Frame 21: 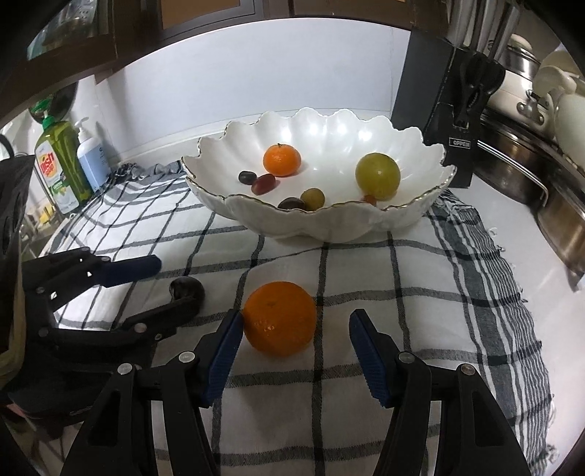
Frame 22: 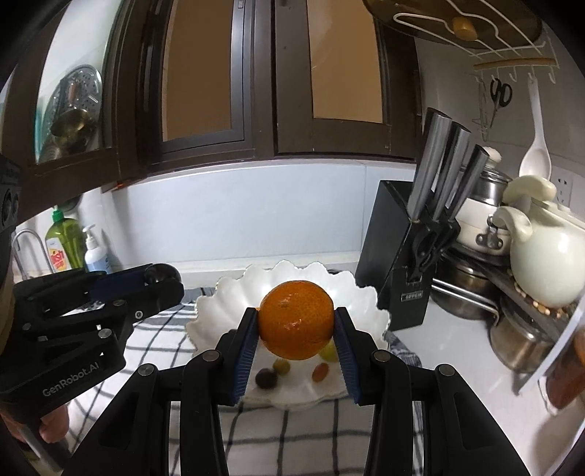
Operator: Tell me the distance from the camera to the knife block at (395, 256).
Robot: Approximately 11.3in.
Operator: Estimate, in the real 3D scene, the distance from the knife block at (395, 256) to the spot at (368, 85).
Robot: roughly 16.5in
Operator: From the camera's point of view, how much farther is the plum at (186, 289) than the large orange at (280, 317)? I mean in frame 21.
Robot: Close to 1.2in.
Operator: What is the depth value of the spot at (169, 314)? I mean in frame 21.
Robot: Somewhere near 4.6in.
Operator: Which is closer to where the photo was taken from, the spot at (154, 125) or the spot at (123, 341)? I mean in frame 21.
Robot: The spot at (123, 341), I think.
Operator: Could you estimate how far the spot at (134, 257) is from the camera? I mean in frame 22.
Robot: 17.4in.
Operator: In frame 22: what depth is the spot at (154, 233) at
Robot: Estimated at 16.7in.
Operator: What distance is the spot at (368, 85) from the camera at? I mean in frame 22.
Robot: Around 16.0in.
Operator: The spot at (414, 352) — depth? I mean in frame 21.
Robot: It's 4.8in away.
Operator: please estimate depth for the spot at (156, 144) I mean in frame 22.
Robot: 18.4in, roughly.
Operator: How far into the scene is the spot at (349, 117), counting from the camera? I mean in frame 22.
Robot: About 17.1in.
